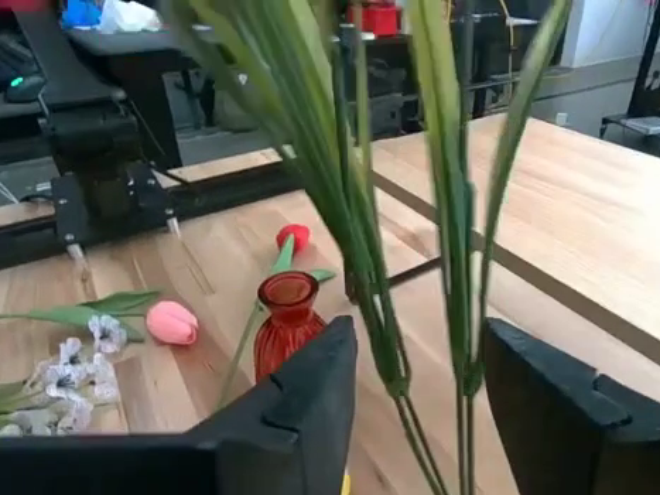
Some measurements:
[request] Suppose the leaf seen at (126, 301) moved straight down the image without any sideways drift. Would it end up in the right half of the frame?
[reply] No.
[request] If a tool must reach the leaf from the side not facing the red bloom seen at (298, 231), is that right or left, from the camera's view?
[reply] Left.
